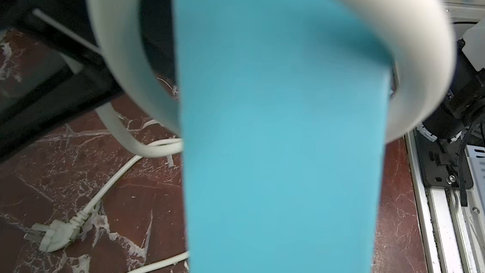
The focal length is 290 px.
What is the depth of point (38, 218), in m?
0.374
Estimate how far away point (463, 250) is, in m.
0.388
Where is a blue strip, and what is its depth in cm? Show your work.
Position in the image: (285, 70)
Endpoints: (185, 163), (382, 157)
Size in pixels = √((382 - 185)² + (163 - 157)²) = 197 px
True size ≈ 3.4 cm
Distance from the camera = focal length · true size / size in pixels = 290 · 3.4 / 197 = 5.0 cm
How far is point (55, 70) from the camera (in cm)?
12.1
